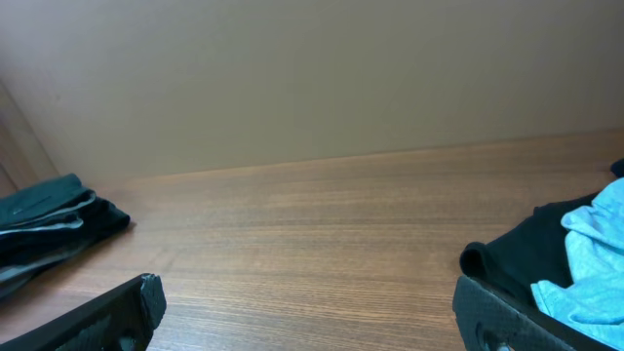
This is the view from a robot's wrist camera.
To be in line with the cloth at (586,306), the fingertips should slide 215 millimetres right.
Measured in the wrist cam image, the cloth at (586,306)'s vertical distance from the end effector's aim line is 124 millimetres down.
